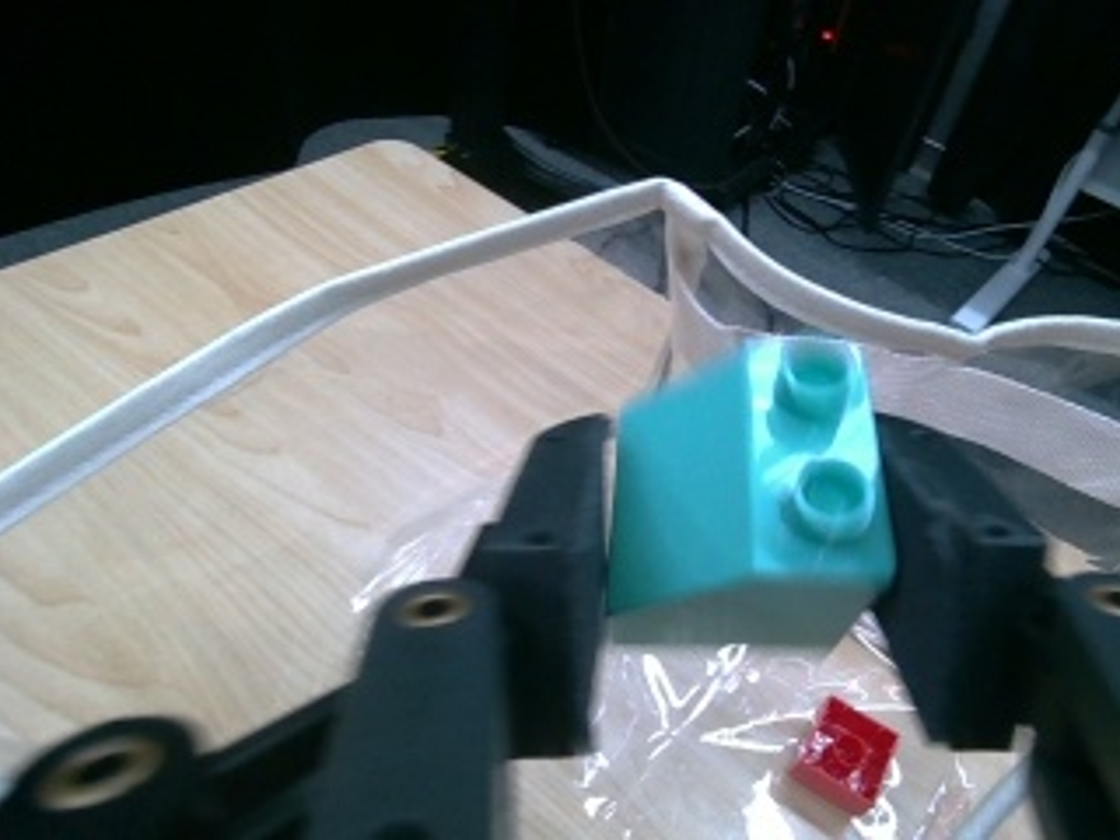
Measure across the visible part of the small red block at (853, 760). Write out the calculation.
True size ≈ 3.3 cm
Edges: (806, 737), (884, 776)
Size in pixels = √((884 - 806)² + (776 - 737)²) = 87 px
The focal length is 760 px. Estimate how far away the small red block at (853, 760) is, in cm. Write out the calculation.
Depth = focal length × true size / size in pixels = 760 × 3.3 / 87 = 28.8 cm
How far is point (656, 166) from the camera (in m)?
1.66
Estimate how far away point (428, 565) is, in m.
0.34
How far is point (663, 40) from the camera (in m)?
1.48
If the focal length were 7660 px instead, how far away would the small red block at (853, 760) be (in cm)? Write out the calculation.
Depth = focal length × true size / size in pixels = 7660 × 3.3 / 87 = 290.6 cm
